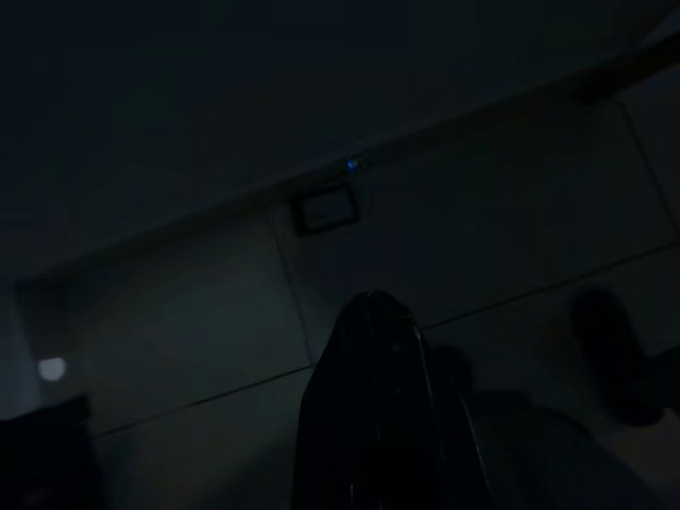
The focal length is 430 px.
The spot at pixel 566,324 is how far from the camera?
(A) 230 cm (B) 148 cm (C) 62 cm (D) 96 cm
C
What distance is the spot at pixel 667,257 from the camera at?
(A) 62 cm (B) 43 cm
A
Could you estimate how far the spot at pixel 651,213 is from the camera?
(A) 133 cm (B) 62 cm
B
Is the spot at pixel 627,108 more than 30 cm from where the picture was taken?
(A) Yes (B) No
A
The spot at pixel 550,281 — depth?
(A) 63 cm (B) 158 cm (C) 250 cm (D) 99 cm
A
Next, the distance between the spot at pixel 510,307 and the spot at pixel 651,213.
(A) 25 cm (B) 265 cm (C) 55 cm (D) 121 cm
A
